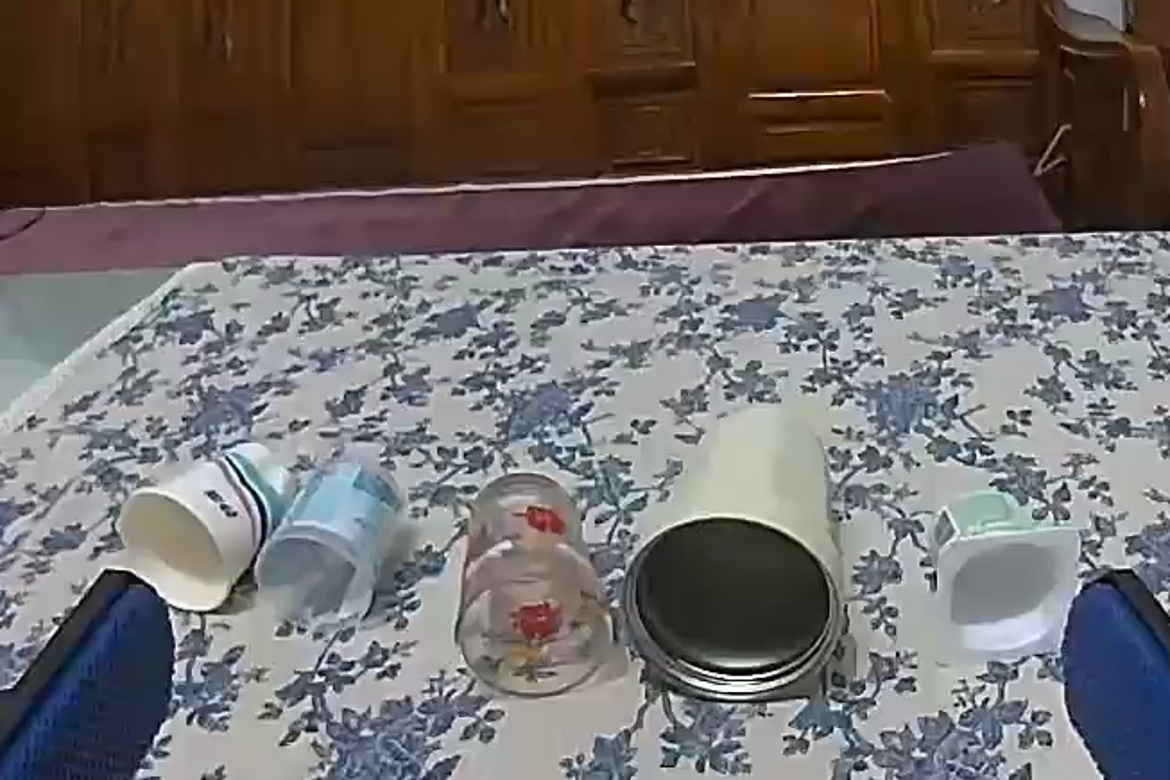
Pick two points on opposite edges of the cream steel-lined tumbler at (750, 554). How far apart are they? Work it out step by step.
True span ≈ 8.8 cm
Endpoints: (627, 572), (837, 542)
Span in the image = √((837 − 627)² + (572 − 542)²) = 212 px
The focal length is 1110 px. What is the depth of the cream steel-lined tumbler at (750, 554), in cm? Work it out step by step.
Depth = focal length × true span ÷ span in the image = 1110 × 8.8 ÷ 212 = 46.1 cm
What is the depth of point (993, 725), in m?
0.406
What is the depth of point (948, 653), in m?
0.443
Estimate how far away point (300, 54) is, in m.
1.693
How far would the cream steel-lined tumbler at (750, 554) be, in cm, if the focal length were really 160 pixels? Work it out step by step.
Depth = focal length × true span ÷ span in the image = 160 × 8.8 ÷ 212 = 6.6 cm
